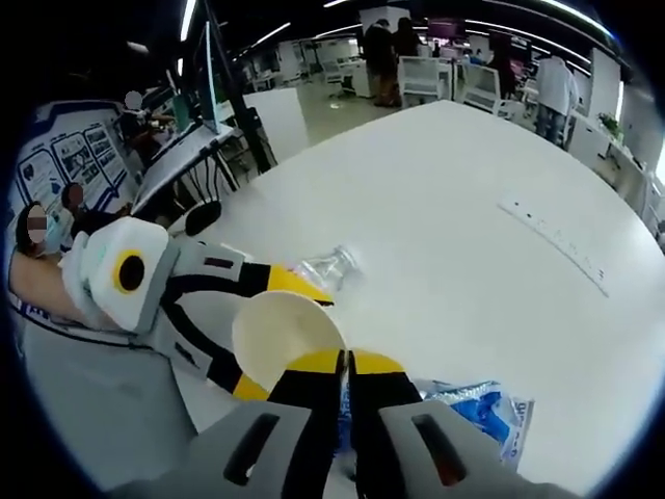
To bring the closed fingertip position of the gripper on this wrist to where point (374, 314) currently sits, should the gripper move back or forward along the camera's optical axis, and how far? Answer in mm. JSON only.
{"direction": "forward", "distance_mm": 110}

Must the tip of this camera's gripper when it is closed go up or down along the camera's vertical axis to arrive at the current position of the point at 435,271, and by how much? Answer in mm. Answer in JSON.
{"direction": "up", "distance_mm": 32}

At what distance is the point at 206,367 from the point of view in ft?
0.370

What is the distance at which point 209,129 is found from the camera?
389 mm

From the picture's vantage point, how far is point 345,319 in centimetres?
24.0

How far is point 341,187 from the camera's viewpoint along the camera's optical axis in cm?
38.9

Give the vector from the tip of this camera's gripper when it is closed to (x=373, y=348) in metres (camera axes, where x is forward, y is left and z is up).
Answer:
(0.086, -0.021, -0.045)

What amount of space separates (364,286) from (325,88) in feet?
16.752

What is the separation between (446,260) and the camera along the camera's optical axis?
0.263 metres

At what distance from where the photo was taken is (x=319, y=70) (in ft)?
12.734

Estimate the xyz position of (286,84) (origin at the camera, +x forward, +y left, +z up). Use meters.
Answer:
(4.099, 1.397, 4.131)

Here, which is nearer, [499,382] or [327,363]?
[327,363]

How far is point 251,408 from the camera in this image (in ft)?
0.165

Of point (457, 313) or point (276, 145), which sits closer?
point (457, 313)

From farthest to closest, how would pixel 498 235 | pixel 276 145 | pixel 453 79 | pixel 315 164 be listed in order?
pixel 453 79
pixel 276 145
pixel 315 164
pixel 498 235

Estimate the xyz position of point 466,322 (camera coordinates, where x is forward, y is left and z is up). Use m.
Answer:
(0.210, -0.137, -0.078)

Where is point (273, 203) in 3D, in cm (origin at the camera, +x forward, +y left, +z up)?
(39.7, 13.2, 9.4)

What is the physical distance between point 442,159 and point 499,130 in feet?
1.220

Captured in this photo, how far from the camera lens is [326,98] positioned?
3.779 metres

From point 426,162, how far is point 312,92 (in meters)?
5.088

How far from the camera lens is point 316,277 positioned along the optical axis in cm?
21.9

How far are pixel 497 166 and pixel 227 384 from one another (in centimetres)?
56.8

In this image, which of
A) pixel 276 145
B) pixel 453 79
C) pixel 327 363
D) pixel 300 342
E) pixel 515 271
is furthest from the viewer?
pixel 453 79

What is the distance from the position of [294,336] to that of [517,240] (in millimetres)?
330

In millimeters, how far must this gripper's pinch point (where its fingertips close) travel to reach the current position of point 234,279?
96

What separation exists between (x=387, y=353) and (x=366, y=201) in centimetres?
24.1

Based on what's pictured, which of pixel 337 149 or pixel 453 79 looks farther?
pixel 453 79
